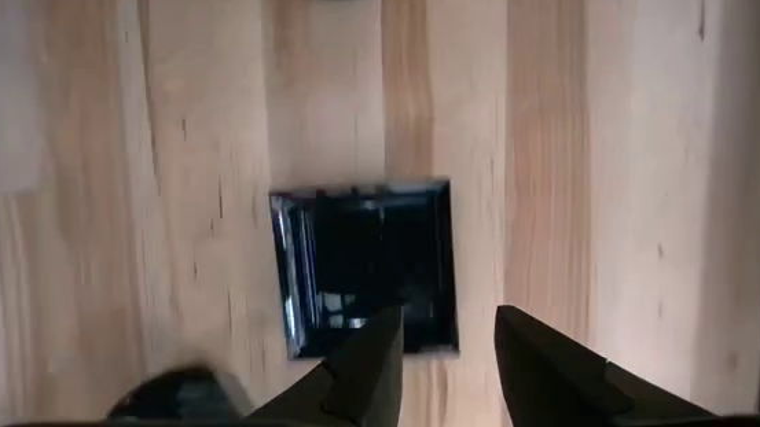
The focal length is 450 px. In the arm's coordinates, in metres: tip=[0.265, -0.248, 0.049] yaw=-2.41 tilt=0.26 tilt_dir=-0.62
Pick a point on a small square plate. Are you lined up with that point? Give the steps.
Small square plate: at (366, 267)
Spot straight below the gripper: (450, 279)
Gap right in the image ≈ -0.032 m
Gap up in the image ≈ 0.005 m
Image right, in the arm's axes = (cos(yaw), sin(yaw)) = (cos(-2.41), sin(-2.41)) = (-0.744, -0.668)
Image up, in the arm's axes = (-sin(yaw), cos(yaw)) = (0.668, -0.744)
Move = gap right × image right + gap up × image up = -0.032 × (-0.744, -0.668) + 0.005 × (0.668, -0.744) = (0.027, 0.018) m
New position = tip + move = (0.265, -0.248) + (0.027, 0.018) = (0.292, -0.230) m
Distance to move = √(0.027² + 0.018²) = 0.032 m
Lined up (within 0.02 m)? 0.032 ≥ 0.02, so no
